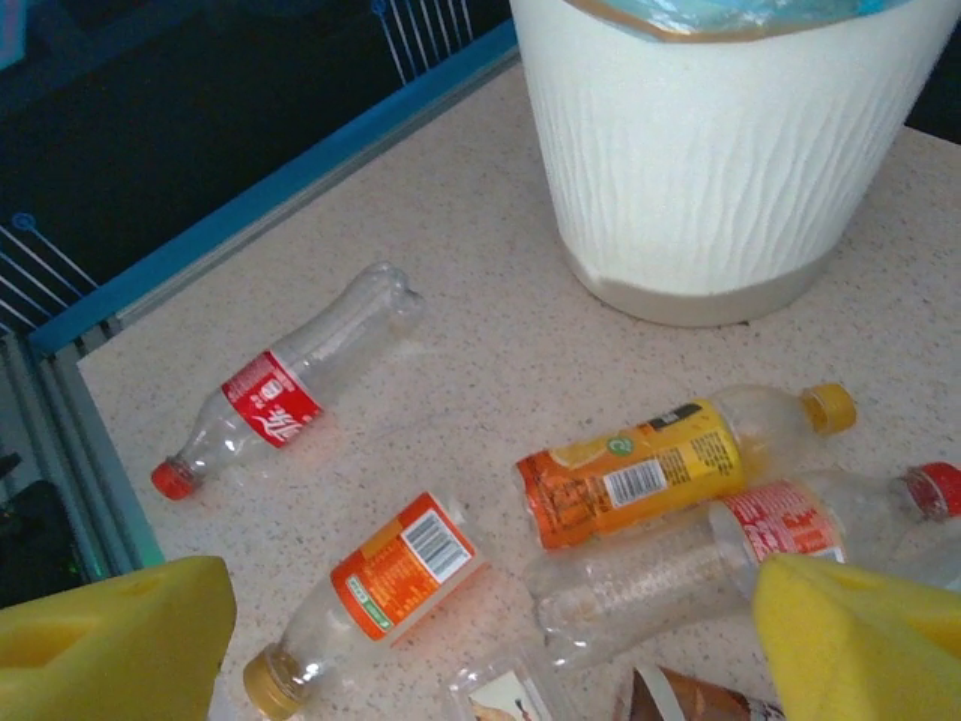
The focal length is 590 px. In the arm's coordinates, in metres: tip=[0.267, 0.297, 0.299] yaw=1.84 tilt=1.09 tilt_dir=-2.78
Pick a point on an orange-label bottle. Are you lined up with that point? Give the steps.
Orange-label bottle: pixel (671, 461)
Where the gripper would land if lowered vertically: below the picture
Gap right in the picture ≈ 0.066 m
Gap up in the picture ≈ 0.125 m
Picture right, in the arm's axes = (cos(yaw), sin(yaw)) = (cos(1.84), sin(1.84)) = (-0.266, 0.964)
Picture up, in the arm's axes = (-sin(yaw), cos(yaw)) = (-0.964, -0.266)
Move = gap right * picture right + gap up * picture up = 0.066 * (-0.266, 0.964) + 0.125 * (-0.964, -0.266) = (-0.138, 0.030) m
New position = tip + move = (0.267, 0.297) + (-0.138, 0.030) = (0.129, 0.327) m
Length of the move = sqrt((-0.138)^2 + 0.030^2) = 0.141 m
Lined up (within 0.02 m)? 0.141 >= 0.02, so no
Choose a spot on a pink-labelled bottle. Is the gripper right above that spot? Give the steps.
Pink-labelled bottle: pixel (259, 412)
Where the gripper would land if lowered vertically: below the picture
Gap right in the picture ≈ -0.211 m
Gap up in the picture ≈ 0.195 m
Picture right, in the arm's axes = (cos(yaw), sin(yaw)) = (cos(1.84), sin(1.84)) = (-0.266, 0.964)
Picture up, in the arm's axes = (-sin(yaw), cos(yaw)) = (-0.964, -0.266)
Move = gap right * picture right + gap up * picture up = -0.211 * (-0.266, 0.964) + 0.195 * (-0.964, -0.266) = (-0.132, -0.255) m
New position = tip + move = (0.267, 0.297) + (-0.132, -0.255) = (0.135, 0.042) m
Length of the move = sqrt((-0.132)^2 + (-0.255)^2) = 0.287 m
Lined up (within 0.02 m)? 0.287 >= 0.02, so no
